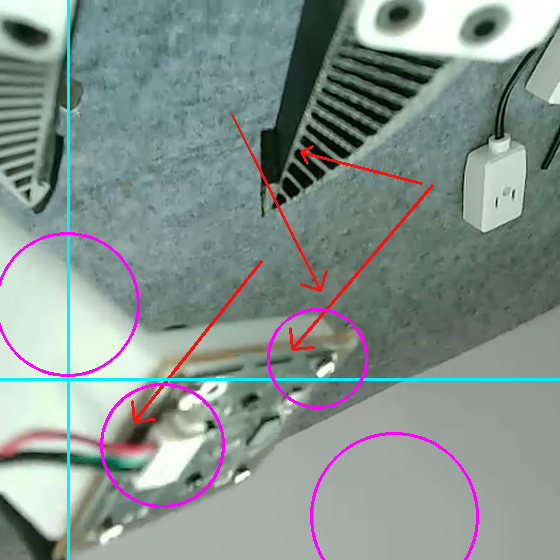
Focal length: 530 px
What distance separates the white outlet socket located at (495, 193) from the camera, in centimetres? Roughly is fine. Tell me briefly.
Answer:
Estimated at 30 cm.
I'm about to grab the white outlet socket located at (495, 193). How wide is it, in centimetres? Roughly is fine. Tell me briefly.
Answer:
Roughly 4 cm.
